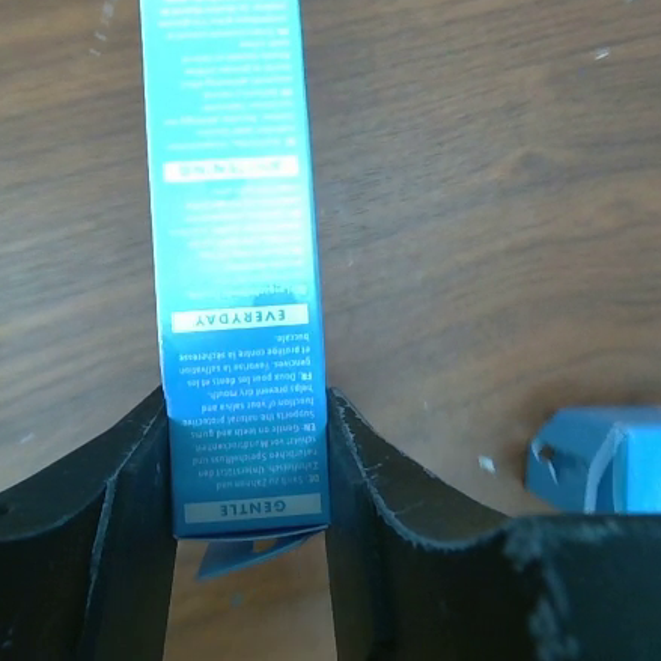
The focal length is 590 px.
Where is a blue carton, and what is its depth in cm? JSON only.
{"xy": [228, 137], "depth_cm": 12.0}
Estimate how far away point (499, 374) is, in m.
0.188
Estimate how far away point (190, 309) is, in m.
0.119
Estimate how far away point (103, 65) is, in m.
0.187
